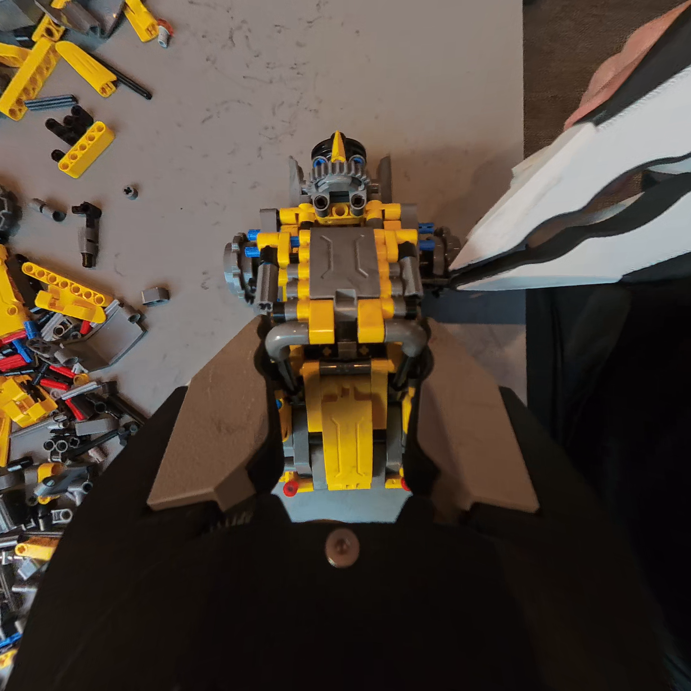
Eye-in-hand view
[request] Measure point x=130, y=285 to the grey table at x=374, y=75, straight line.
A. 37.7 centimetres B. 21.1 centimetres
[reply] B.
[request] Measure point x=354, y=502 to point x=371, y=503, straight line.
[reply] 1.1 centimetres
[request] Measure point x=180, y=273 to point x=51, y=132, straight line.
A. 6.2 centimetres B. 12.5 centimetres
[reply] B.
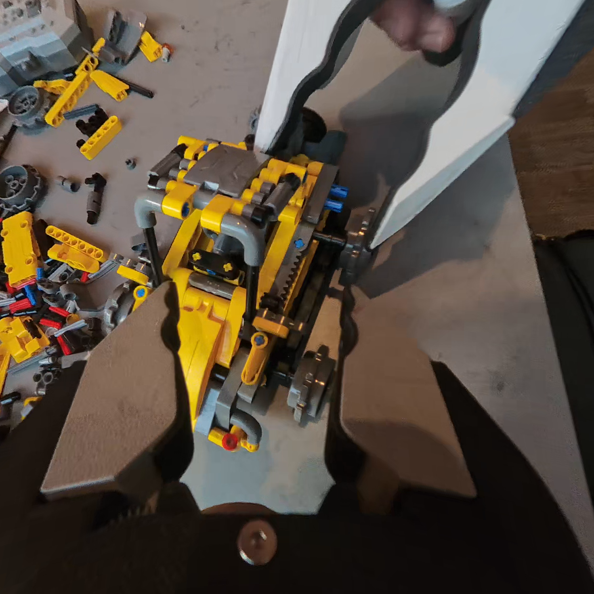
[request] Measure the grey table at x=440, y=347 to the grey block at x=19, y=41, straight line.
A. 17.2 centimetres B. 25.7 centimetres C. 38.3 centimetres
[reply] C.
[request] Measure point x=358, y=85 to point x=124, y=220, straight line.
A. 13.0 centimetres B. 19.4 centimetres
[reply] B.
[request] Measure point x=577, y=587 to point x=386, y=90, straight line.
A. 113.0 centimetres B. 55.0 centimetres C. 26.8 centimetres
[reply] C.
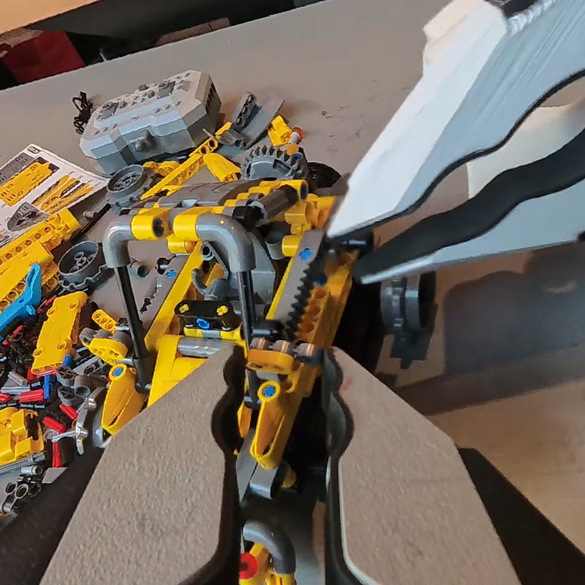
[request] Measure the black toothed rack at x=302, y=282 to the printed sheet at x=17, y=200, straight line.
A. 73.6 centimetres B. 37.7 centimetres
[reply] B.
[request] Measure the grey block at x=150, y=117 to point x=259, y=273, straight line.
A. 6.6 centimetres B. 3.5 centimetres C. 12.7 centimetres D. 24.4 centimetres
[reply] D.
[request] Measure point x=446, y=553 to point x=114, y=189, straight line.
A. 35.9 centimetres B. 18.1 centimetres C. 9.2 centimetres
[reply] A.
